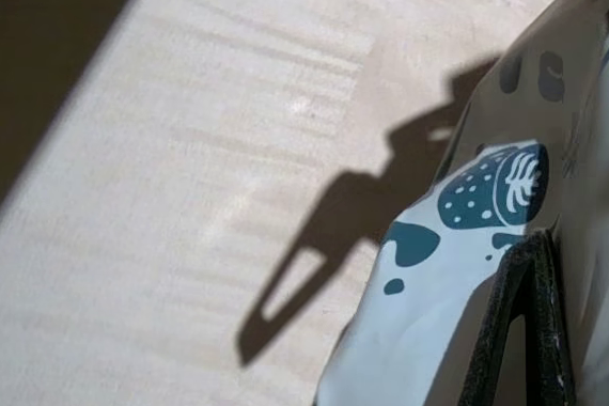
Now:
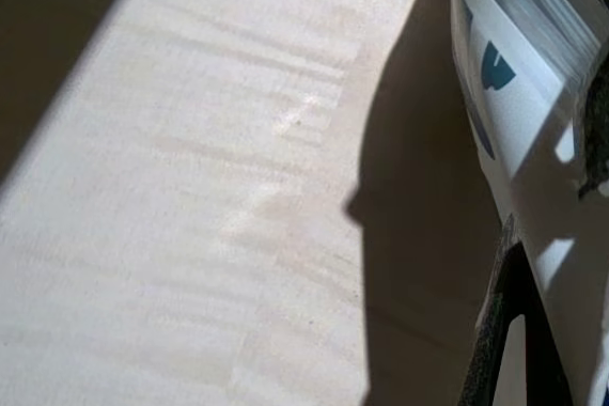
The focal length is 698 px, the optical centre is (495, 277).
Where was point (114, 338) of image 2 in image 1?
[131, 324]
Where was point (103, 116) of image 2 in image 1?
[121, 107]
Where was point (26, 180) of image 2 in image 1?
[45, 168]
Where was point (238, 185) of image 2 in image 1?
[253, 176]
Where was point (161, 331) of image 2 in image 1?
[177, 319]
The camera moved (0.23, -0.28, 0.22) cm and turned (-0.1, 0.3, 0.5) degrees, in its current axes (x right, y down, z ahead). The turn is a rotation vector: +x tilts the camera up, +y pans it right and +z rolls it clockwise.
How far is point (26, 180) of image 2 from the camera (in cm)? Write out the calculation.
Same point in image 1: (45, 168)
Lens distortion: too large to triangulate
Estimated depth ≈ 20.4 cm
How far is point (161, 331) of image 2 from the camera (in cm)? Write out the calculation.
Same point in image 1: (177, 319)
Lens distortion: small
Without the rotation = (177, 319) rotated by (0.1, -0.3, -0.5) degrees = (173, 321)
Disparity in x = 173 − 161 = 12 px
Pixels from centre = 173 − 495 = -322 px
Depth = (focal length × move right − pixels from centre × move ahead) / disparity = (698 × 0.23 − (-322) × 0.22) / 12 = (160.54 − (-70.84)) / 12 = 231.38 / 12 = 19.3 cm
